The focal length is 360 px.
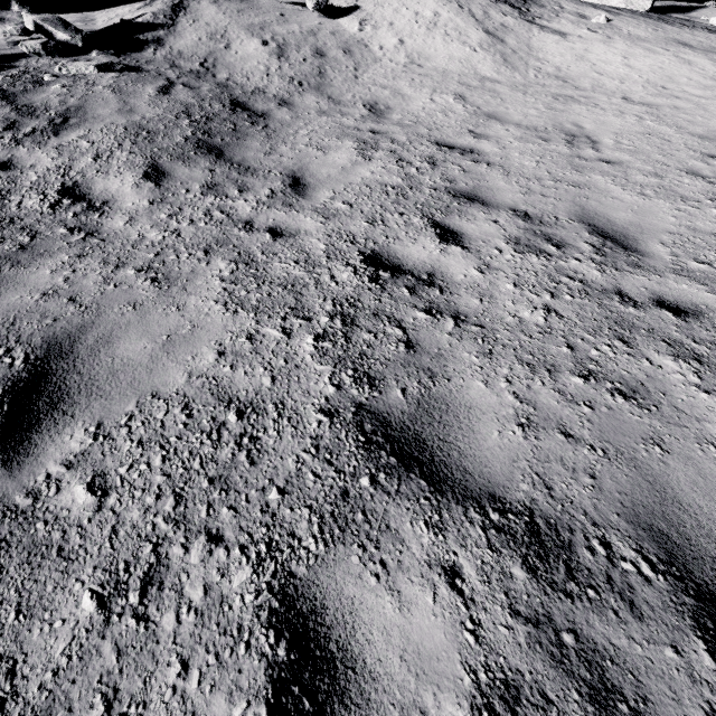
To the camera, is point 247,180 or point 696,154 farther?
point 696,154

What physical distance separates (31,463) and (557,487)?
303cm

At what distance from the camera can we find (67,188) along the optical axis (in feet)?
15.3

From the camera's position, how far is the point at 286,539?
181 centimetres

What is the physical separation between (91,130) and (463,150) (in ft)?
20.2

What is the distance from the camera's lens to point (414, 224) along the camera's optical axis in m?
4.42

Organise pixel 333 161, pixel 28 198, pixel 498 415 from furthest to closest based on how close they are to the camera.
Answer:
1. pixel 333 161
2. pixel 28 198
3. pixel 498 415

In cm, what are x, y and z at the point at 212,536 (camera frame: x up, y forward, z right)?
(-90, 181, -74)

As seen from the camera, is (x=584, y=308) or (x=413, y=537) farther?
(x=584, y=308)

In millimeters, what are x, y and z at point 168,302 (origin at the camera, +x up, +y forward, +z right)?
(498, 3219, -1705)

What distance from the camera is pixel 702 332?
314cm

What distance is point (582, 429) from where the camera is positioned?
2.39 metres

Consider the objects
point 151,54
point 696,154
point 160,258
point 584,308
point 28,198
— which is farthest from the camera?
point 151,54

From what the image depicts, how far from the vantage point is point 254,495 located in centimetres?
197

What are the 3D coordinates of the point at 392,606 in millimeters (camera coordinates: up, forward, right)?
(-1130, 1625, 155)

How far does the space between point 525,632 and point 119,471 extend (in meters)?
2.22

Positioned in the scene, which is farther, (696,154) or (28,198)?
(696,154)

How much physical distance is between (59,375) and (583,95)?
11.9m

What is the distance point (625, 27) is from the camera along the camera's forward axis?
504 inches

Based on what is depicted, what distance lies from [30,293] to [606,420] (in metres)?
4.82

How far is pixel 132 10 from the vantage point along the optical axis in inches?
418

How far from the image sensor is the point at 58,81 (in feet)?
22.8

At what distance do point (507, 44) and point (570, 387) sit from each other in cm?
1362
